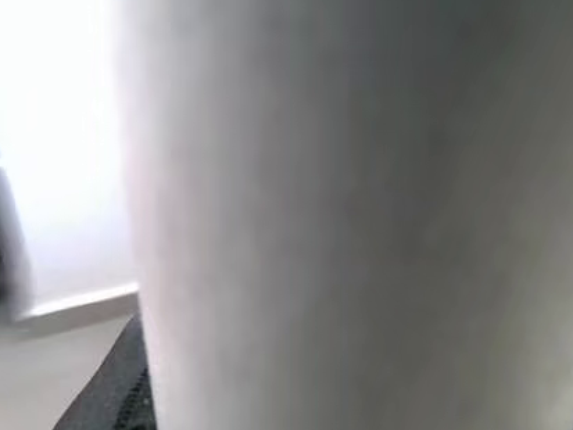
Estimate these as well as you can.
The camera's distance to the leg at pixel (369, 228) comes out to 2 in.
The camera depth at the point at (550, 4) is 2 in.
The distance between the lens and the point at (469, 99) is 2 in.
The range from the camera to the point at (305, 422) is 2 in.
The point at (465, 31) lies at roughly 2 in from the camera.
